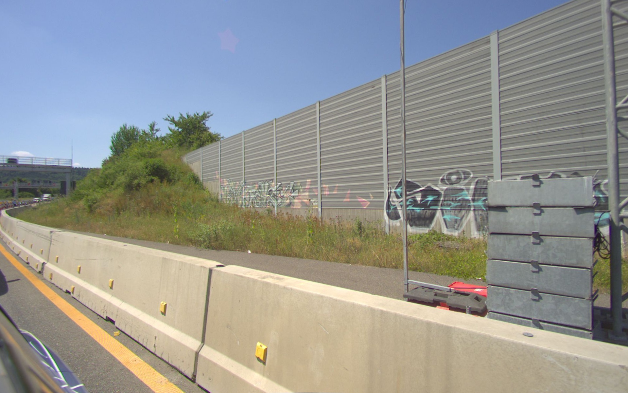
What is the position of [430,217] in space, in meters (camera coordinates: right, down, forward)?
(4.07, 0.73, 10.98)

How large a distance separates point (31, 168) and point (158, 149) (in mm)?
27679

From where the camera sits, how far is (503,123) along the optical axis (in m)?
9.18

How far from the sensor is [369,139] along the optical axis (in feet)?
43.0

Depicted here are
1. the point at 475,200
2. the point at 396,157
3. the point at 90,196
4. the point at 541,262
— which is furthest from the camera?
the point at 90,196

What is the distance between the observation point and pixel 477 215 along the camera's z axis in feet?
32.0

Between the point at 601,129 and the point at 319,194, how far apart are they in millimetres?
10270

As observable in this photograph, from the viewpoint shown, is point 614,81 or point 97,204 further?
point 97,204

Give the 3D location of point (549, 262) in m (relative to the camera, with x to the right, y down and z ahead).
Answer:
(4.45, 1.20, 6.03)

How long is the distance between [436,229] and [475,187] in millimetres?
1816

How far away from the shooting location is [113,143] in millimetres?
53659

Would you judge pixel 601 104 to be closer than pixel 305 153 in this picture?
Yes

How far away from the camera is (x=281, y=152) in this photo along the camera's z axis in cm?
1829

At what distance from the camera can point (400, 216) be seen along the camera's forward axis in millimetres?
11870

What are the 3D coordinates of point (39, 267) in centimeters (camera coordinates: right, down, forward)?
(-574, 148, 693)

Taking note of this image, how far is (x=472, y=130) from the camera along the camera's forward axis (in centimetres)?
986

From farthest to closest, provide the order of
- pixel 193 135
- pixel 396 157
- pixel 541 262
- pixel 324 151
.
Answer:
pixel 193 135
pixel 324 151
pixel 396 157
pixel 541 262

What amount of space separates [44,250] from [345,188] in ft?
33.8

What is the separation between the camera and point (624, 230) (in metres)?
2.67

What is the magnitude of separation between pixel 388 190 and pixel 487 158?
145 inches

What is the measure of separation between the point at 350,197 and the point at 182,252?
7067 millimetres

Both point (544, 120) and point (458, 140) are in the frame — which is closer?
point (544, 120)

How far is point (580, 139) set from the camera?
7.73 m
